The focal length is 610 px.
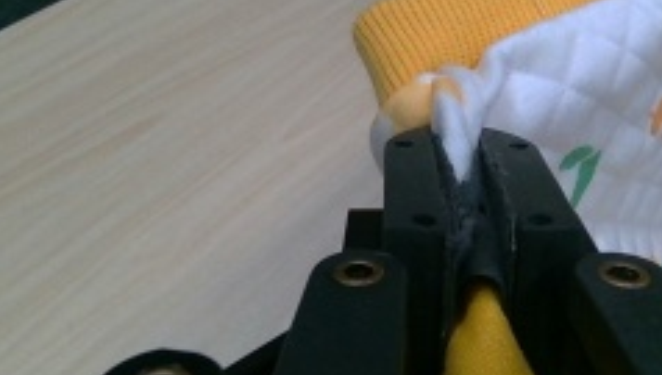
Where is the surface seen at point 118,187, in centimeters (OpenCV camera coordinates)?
(-9.5, -0.1, 28.8)

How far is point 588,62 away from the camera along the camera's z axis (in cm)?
9.9

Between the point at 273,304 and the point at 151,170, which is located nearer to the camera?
the point at 273,304

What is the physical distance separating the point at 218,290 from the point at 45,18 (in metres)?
0.20

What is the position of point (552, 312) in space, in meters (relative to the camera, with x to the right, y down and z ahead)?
(0.028, 0.016, 0.076)

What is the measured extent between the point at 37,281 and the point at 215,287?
0.07 m

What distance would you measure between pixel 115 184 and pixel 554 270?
24.9 cm

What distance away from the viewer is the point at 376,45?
0.334ft

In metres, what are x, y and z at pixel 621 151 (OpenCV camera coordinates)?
(0.060, -0.007, 0.118)

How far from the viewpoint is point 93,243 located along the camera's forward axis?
0.27 m

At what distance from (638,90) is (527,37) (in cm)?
3.1

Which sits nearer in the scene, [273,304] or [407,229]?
[407,229]

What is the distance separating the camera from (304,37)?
33.5 centimetres

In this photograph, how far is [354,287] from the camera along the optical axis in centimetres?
6.8

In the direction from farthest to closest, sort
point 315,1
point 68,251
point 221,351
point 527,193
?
point 315,1 > point 68,251 > point 221,351 > point 527,193

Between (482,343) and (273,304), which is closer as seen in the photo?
(482,343)

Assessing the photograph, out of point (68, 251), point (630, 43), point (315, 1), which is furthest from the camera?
point (315, 1)

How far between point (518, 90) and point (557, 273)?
1.39 inches

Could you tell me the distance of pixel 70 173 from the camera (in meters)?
0.29

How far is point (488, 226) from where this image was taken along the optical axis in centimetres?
8.9

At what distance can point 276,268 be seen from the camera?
0.854 ft

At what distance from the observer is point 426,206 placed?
0.08m

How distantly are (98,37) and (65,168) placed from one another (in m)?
0.09
